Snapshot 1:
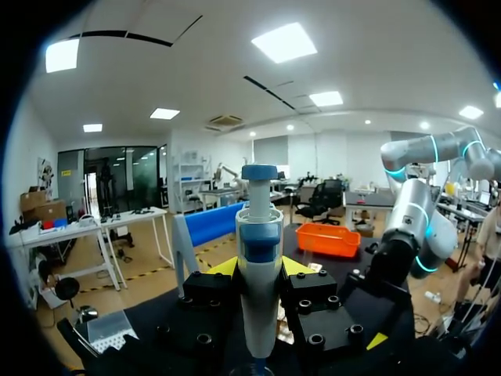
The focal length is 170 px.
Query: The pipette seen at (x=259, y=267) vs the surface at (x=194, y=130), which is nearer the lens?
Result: The pipette seen at (x=259, y=267)
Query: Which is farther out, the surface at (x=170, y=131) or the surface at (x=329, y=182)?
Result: The surface at (x=170, y=131)
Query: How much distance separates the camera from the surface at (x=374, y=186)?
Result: 3.21 meters
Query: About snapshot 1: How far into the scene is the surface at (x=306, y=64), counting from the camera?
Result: 1.69 meters
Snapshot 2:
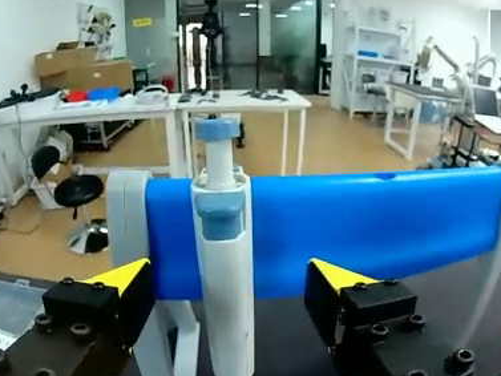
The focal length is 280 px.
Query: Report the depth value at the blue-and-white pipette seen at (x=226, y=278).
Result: 0.11 meters
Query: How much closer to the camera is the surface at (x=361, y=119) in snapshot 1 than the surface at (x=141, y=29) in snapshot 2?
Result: 1.31 meters
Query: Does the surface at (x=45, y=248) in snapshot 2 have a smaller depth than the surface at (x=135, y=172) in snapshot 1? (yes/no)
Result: Yes
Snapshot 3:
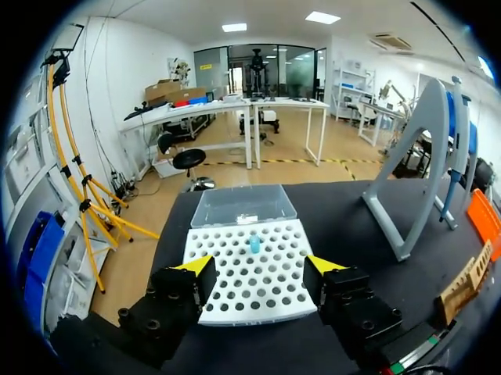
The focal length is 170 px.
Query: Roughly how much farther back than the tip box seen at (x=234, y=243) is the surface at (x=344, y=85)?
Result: 2.95 meters
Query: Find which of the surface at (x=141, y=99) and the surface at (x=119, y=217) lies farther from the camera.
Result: The surface at (x=141, y=99)
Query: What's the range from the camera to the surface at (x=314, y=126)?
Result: 3.16 meters
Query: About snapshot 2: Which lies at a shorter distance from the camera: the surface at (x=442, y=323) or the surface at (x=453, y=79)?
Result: The surface at (x=442, y=323)
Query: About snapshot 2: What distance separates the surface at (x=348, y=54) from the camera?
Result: 3.95 meters
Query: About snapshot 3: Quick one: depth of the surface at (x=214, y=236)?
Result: 0.17 meters
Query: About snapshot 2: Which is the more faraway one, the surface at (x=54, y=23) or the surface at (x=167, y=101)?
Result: The surface at (x=54, y=23)
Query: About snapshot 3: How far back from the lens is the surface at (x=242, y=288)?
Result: 0.12 meters
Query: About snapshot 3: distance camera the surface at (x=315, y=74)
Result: 4.24 meters
